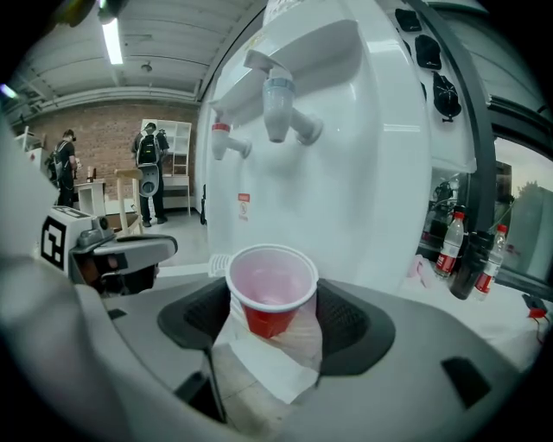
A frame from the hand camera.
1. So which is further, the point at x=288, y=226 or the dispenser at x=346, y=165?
point at x=288, y=226
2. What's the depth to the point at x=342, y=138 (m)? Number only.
0.089
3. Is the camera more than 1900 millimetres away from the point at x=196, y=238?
Nope.
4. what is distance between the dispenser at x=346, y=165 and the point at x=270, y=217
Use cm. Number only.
10.1
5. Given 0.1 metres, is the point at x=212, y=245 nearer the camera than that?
Nope.
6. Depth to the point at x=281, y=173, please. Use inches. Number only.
5.5
